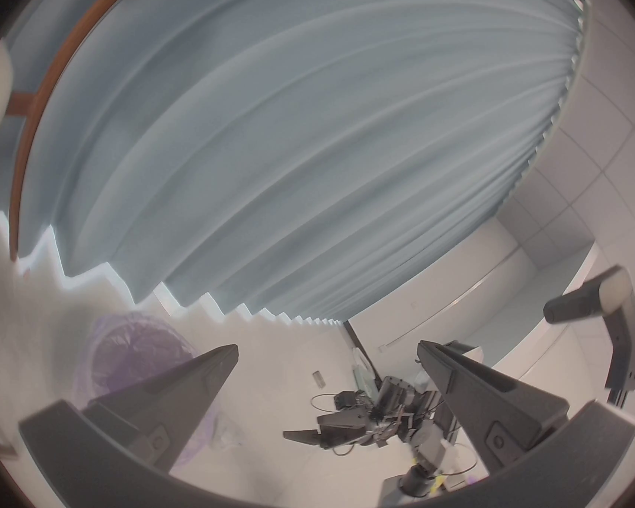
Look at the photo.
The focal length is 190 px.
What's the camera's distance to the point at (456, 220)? Around 1276 mm.
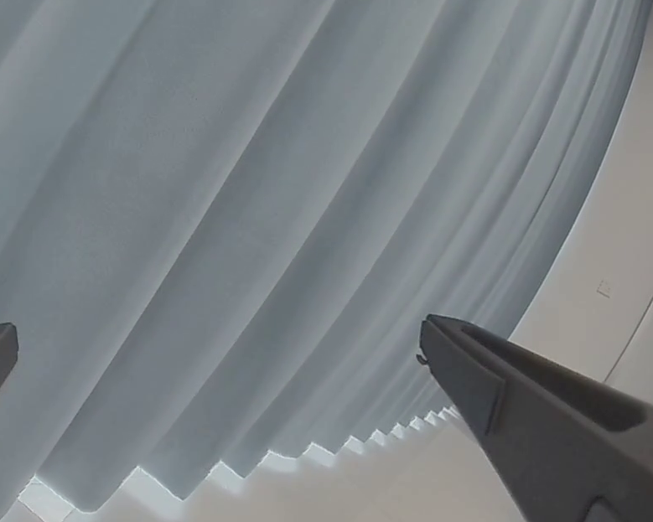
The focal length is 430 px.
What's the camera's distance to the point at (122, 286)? Around 374 mm.
